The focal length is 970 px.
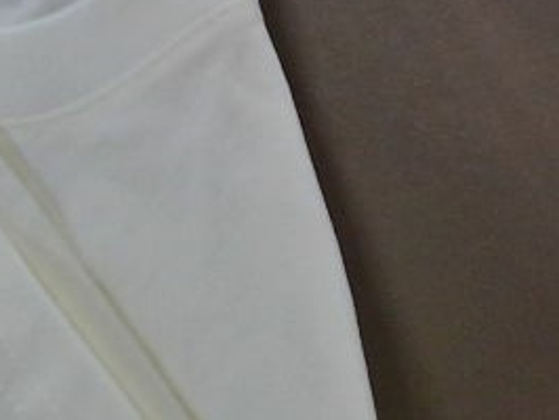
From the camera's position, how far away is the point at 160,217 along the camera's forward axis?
0.216m

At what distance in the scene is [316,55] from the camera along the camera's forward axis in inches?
8.30

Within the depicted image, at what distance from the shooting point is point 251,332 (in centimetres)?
20.8

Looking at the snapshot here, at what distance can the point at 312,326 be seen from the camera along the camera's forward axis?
203 millimetres

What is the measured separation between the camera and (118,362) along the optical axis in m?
0.216

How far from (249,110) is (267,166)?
0.013 m

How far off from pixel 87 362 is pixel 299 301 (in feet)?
0.167

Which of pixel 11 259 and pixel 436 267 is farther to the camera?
pixel 11 259

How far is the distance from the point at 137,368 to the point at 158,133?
0.171ft

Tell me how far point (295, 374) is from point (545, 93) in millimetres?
78

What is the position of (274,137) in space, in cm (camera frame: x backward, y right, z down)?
(-21.0, -0.1, -1.6)

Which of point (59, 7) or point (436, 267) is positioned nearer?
point (436, 267)

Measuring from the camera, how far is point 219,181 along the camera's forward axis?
0.213 meters

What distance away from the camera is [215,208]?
213mm

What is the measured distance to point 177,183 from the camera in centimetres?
21.5

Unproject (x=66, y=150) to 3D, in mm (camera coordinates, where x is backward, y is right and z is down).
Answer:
(-222, -48, -14)

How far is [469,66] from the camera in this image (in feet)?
0.667

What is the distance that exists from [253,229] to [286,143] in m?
0.020

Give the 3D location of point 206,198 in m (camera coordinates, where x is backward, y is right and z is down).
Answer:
(-0.213, -0.016, -0.003)

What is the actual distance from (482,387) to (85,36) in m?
0.117

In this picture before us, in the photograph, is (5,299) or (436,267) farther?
(5,299)
